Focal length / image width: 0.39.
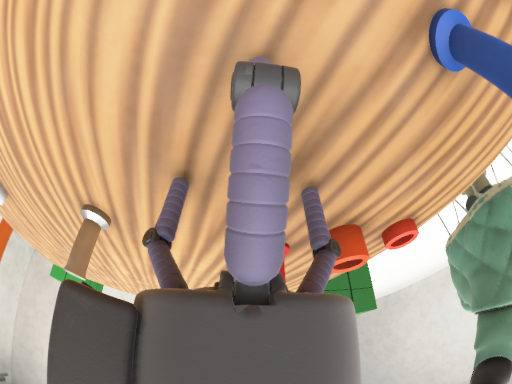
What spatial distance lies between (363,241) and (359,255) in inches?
0.85

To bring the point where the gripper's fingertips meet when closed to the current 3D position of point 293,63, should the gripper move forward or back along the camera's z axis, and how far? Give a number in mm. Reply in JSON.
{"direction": "back", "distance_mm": 44}

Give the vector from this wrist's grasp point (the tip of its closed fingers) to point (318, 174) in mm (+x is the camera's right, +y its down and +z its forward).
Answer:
(52, 10, 17)

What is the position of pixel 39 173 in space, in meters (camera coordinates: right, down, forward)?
(-0.256, -0.022, 0.135)

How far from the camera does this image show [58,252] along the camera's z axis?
14.85 inches

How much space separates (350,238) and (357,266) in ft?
0.151

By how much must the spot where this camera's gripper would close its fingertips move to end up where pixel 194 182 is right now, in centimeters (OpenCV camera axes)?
(-4.4, 1.6, 2.4)

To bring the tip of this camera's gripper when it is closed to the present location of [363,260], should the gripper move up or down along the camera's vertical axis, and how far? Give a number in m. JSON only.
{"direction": "down", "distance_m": 0.100}

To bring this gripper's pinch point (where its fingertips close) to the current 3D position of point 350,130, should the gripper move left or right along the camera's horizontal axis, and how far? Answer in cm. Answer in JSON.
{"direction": "right", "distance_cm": 6.6}

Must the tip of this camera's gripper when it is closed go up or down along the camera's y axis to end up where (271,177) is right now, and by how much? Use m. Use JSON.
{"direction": "down", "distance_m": 0.020}

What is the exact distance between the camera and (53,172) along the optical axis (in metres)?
0.136

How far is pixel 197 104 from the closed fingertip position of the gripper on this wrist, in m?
0.047

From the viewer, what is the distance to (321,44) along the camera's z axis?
7.6cm

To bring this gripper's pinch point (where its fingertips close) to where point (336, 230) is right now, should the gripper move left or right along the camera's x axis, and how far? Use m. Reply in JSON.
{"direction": "right", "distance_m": 0.093}

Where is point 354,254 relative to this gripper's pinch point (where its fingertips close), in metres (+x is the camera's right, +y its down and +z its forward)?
(0.105, 0.087, 0.051)

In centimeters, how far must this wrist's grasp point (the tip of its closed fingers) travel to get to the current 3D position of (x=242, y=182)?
9.2

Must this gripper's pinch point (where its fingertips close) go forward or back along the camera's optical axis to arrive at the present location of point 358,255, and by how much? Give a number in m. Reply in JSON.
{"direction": "forward", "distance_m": 0.050}

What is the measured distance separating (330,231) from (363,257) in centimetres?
4.8

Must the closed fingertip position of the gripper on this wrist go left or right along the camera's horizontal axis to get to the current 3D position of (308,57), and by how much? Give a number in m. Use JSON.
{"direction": "right", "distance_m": 0.031}

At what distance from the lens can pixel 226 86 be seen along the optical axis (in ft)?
0.313
